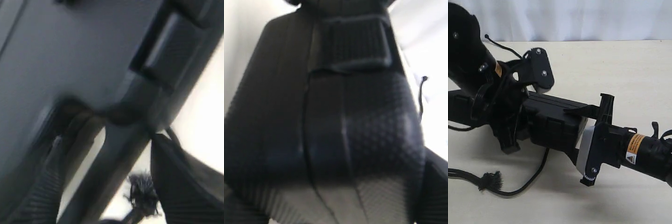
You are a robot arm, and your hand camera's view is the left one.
Check which of the surface at (x=38, y=159) and the tuft at (x=142, y=191) is farther from the camera.
=> the tuft at (x=142, y=191)
Distance from camera to the surface at (x=219, y=155): does it exceed 18 inches?
=> no
Give me the range from the camera to the surface at (x=196, y=114). I need it in inches.
=> 10.1 inches
the depth at the surface at (x=39, y=199)? I need it in inches.
=> 3.3 inches
Depth-wise, how much farther is the surface at (x=206, y=94) than the surface at (x=187, y=173)? I need it in inches.
=> 6.8 inches
What's the distance from my viewpoint to the surface at (x=185, y=112)? I need it in inches.
=> 10.1 inches
